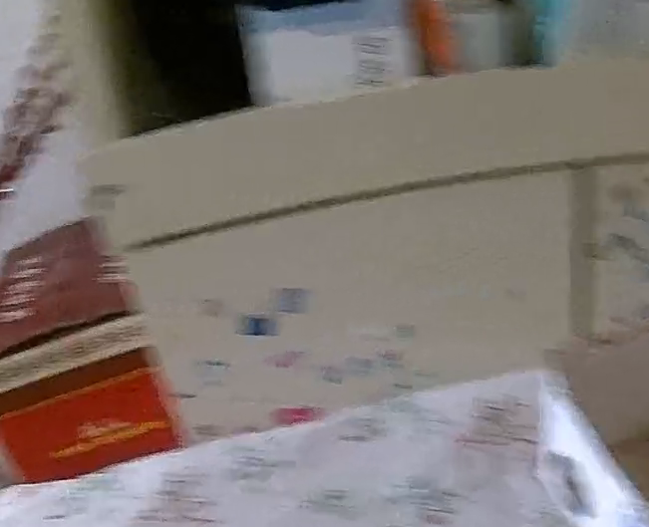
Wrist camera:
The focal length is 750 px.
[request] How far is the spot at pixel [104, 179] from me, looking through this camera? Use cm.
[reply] 39.1
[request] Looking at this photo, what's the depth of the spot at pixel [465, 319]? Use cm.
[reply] 45.4
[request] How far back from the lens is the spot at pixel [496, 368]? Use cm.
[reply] 47.1
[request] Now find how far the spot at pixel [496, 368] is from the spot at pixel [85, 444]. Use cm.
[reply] 40.6
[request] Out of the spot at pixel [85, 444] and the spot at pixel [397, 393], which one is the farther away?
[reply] spot at pixel [85, 444]
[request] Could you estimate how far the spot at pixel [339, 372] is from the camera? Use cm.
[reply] 46.1
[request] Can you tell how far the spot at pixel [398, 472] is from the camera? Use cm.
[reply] 41.2
